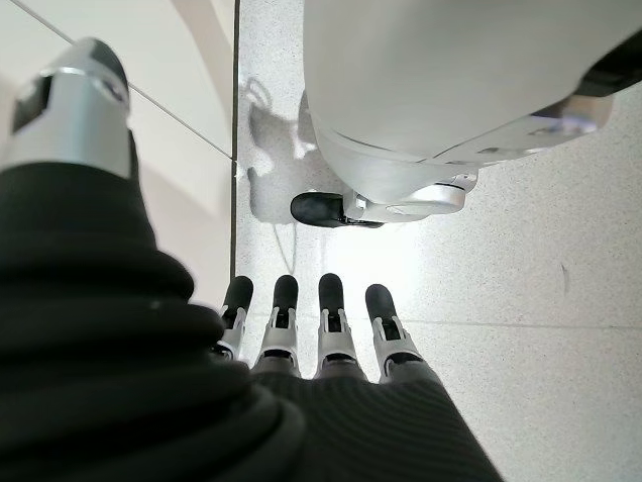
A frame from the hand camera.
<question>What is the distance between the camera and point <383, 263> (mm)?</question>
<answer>Roughly 622 mm from the viewpoint.</answer>
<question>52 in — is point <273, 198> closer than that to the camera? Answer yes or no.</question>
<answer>Yes.</answer>
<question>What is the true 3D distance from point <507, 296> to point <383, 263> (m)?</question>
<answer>I get 0.230 m.</answer>
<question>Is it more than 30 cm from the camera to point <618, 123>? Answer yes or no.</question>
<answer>Yes.</answer>
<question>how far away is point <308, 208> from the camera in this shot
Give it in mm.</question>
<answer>586 mm from the camera.</answer>
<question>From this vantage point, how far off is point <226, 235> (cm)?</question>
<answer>About 52.1 cm from the camera.</answer>
